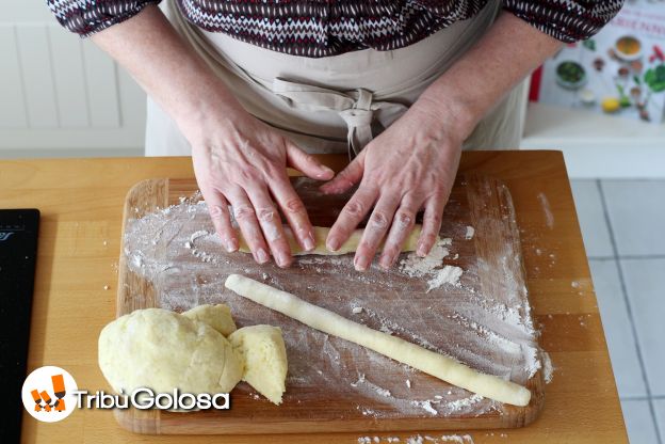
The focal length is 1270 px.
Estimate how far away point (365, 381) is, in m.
1.271
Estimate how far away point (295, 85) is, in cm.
142.8
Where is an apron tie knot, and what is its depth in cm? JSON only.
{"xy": [343, 106], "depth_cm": 145.3}
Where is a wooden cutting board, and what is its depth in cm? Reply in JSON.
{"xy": [333, 285], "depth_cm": 135.3}
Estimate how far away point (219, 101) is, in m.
1.413
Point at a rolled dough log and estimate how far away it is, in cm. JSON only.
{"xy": [380, 343], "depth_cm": 128.2}
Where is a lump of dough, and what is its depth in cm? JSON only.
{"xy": [167, 354], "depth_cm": 123.2}
